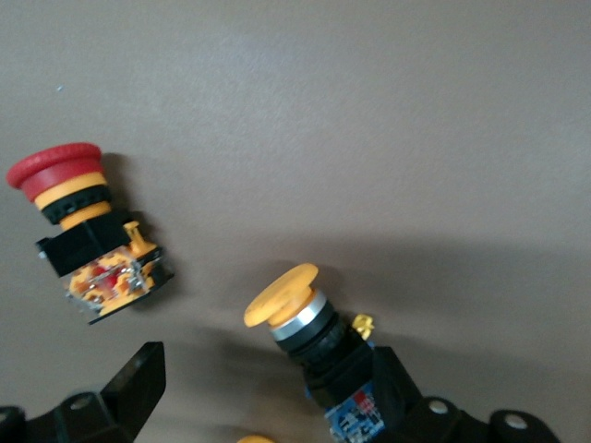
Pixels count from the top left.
**Question:** I want to know how far point column 115, row 166 is from the camera.
[A] 7.1 cm
[B] 27.6 cm
[C] 11.2 cm
[D] 17.6 cm
**Answer:** D

**Question:** I want to know how far point column 242, row 268 is from the camera.
[A] 30.2 cm
[B] 17.5 cm
**Answer:** B

**Question:** I want to know how far point column 276, row 164 is from the camera.
[A] 8.5 cm
[B] 4.2 cm
[C] 2.1 cm
[D] 16.9 cm
**Answer:** D

**Question:** I want to know how far point column 548, row 415 is from the camera.
[A] 9.7 cm
[B] 17.0 cm
**Answer:** B

**Question:** I want to know how far point column 367, row 45 is from the camera.
[A] 7.5 cm
[B] 16.0 cm
**Answer:** B

**Question:** I want to know how far point column 66, row 280 is from the camera.
[A] 15.2 cm
[B] 56.9 cm
[C] 110.2 cm
[D] 29.4 cm
**Answer:** A

**Question:** What's the distance from my viewpoint to point column 12, row 192?
[A] 12.0 cm
[B] 18.1 cm
**Answer:** B

